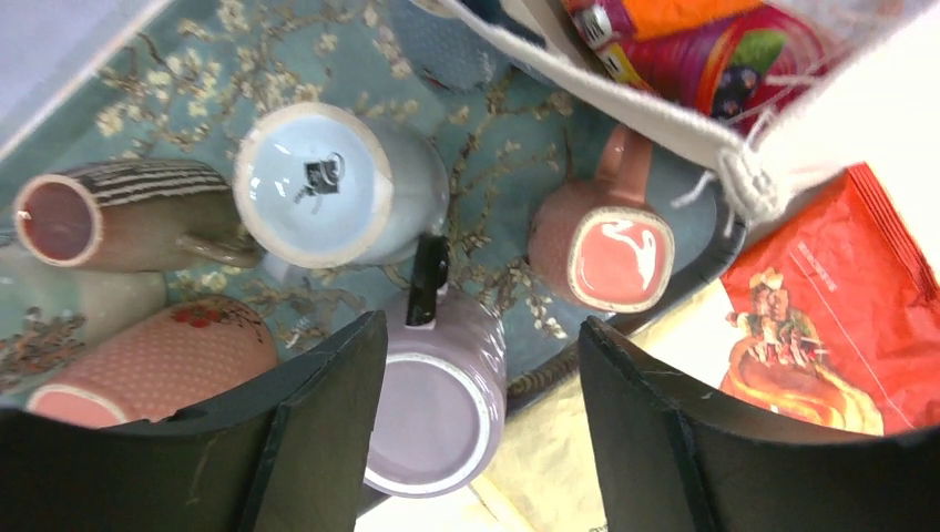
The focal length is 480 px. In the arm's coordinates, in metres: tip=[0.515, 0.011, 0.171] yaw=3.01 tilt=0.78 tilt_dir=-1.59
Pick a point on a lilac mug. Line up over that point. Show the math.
Lilac mug: at (438, 405)
Where the gripper would land: (502, 274)
Error right in the picture ≈ -0.024 m
Error up in the picture ≈ -0.051 m
Picture right, in the arm's axes = (cos(yaw), sin(yaw)) = (cos(3.01), sin(3.01)) = (-0.991, 0.131)
Picture up, in the arm's axes = (-sin(yaw), cos(yaw)) = (-0.131, -0.991)
Move = error right * picture right + error up * picture up = -0.024 * (-0.991, 0.131) + (-0.051) * (-0.131, -0.991) = (0.030, 0.047) m
Goal = tip + move = (0.515, 0.011) + (0.030, 0.047) = (0.545, 0.058) m
Distance to move = sqrt(0.030^2 + 0.047^2) = 0.056 m
Lined up to begin with (within 0.02 m)? 0.056 >= 0.02, so no
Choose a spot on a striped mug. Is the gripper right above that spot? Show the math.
Striped mug: at (111, 216)
Where the gripper would land: (502, 274)
Error right in the picture ≈ -0.172 m
Error up in the picture ≈ 0.034 m
Picture right, in the arm's axes = (cos(yaw), sin(yaw)) = (cos(3.01), sin(3.01)) = (-0.991, 0.131)
Picture up, in the arm's axes = (-sin(yaw), cos(yaw)) = (-0.131, -0.991)
Move = error right * picture right + error up * picture up = -0.172 * (-0.991, 0.131) + 0.034 * (-0.131, -0.991) = (0.166, -0.056) m
Goal = tip + move = (0.515, 0.011) + (0.166, -0.056) = (0.681, -0.045) m
Distance to move = sqrt(0.166^2 + (-0.056)^2) = 0.175 m
Lined up (within 0.02 m)? 0.175 >= 0.02, so no
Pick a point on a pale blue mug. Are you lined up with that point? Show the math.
Pale blue mug: at (322, 183)
Where the gripper would land: (502, 274)
Error right in the picture ≈ -0.070 m
Error up in the picture ≈ 0.047 m
Picture right, in the arm's axes = (cos(yaw), sin(yaw)) = (cos(3.01), sin(3.01)) = (-0.991, 0.131)
Picture up, in the arm's axes = (-sin(yaw), cos(yaw)) = (-0.131, -0.991)
Move = error right * picture right + error up * picture up = -0.070 * (-0.991, 0.131) + 0.047 * (-0.131, -0.991) = (0.063, -0.056) m
Goal = tip + move = (0.515, 0.011) + (0.063, -0.056) = (0.578, -0.045) m
Distance to move = sqrt(0.063^2 + (-0.056)^2) = 0.084 m
Lined up (within 0.02 m)? 0.084 >= 0.02, so no
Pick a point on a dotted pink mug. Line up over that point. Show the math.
Dotted pink mug: at (155, 360)
Where the gripper would land: (502, 274)
Error right in the picture ≈ -0.164 m
Error up in the picture ≈ -0.036 m
Picture right, in the arm's axes = (cos(yaw), sin(yaw)) = (cos(3.01), sin(3.01)) = (-0.991, 0.131)
Picture up, in the arm's axes = (-sin(yaw), cos(yaw)) = (-0.131, -0.991)
Move = error right * picture right + error up * picture up = -0.164 * (-0.991, 0.131) + (-0.036) * (-0.131, -0.991) = (0.167, 0.014) m
Goal = tip + move = (0.515, 0.011) + (0.167, 0.014) = (0.682, 0.025) m
Distance to move = sqrt(0.167^2 + 0.014^2) = 0.168 m
Lined up to begin with (within 0.02 m)? 0.168 >= 0.02, so no
